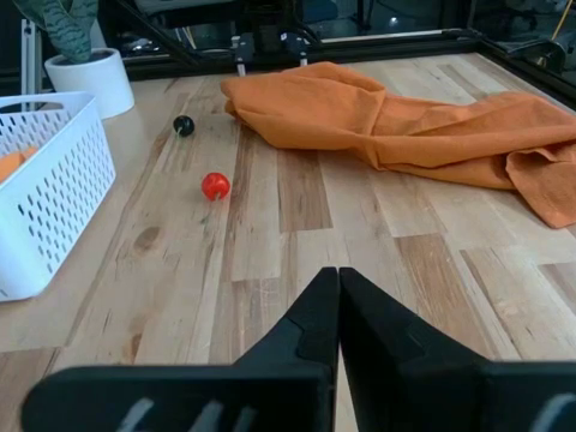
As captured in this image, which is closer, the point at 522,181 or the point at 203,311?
the point at 203,311

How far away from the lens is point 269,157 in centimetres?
41.0

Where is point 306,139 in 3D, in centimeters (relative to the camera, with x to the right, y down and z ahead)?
(2.0, -8.2, 42.0)

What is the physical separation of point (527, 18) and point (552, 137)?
4.878m

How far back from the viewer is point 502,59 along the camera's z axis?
62.4cm

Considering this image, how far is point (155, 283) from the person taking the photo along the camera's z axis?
0.930 ft

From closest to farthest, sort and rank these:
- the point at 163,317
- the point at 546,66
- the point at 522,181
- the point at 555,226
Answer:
the point at 163,317, the point at 555,226, the point at 522,181, the point at 546,66

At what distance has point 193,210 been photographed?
0.347 meters

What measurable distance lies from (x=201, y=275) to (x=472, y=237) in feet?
0.680

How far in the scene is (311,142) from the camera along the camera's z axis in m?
0.419

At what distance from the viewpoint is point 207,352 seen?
0.236 metres

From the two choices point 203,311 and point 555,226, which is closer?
point 203,311

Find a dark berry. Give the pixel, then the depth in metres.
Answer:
(184, 125), 0.486 metres

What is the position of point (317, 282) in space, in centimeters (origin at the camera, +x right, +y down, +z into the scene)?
(0.7, 1.6, 9.2)

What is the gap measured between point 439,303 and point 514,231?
0.100m

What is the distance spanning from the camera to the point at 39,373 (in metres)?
0.234

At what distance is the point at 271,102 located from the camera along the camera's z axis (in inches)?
18.67

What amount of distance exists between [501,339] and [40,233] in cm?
31.3
